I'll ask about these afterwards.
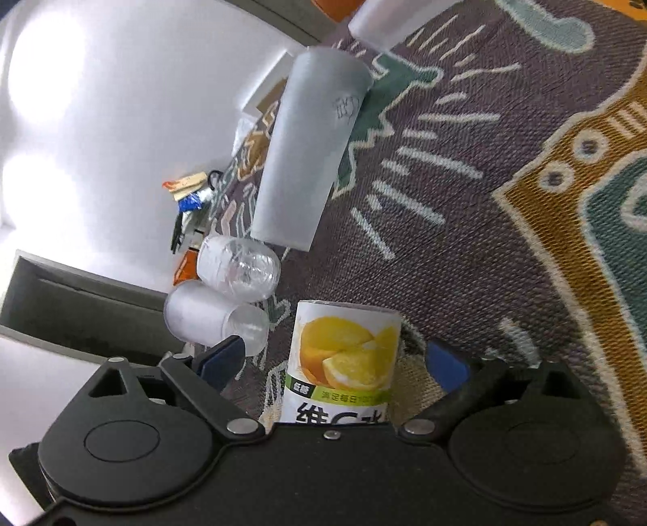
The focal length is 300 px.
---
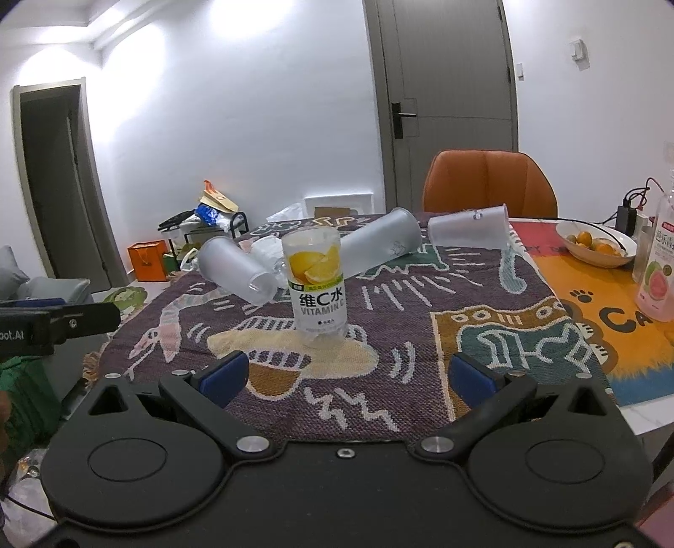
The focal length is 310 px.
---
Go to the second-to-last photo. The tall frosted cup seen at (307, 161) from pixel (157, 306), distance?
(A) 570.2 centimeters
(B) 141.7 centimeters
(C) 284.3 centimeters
(C)
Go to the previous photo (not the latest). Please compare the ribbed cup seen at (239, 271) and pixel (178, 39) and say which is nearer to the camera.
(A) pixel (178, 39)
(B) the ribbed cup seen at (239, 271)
(B)
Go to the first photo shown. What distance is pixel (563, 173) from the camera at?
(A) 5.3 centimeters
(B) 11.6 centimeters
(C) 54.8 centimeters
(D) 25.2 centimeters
(B)
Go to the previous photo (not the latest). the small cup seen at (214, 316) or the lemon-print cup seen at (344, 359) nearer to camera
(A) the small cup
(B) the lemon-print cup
(B)
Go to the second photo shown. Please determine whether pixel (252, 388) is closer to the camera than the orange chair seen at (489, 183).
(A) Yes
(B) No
(A)
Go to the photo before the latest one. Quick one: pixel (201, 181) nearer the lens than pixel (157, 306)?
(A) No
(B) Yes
(B)
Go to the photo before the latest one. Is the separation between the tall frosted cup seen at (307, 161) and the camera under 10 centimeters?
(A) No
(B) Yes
(A)
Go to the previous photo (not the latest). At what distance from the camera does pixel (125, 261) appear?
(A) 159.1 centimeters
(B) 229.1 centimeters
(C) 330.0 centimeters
(B)
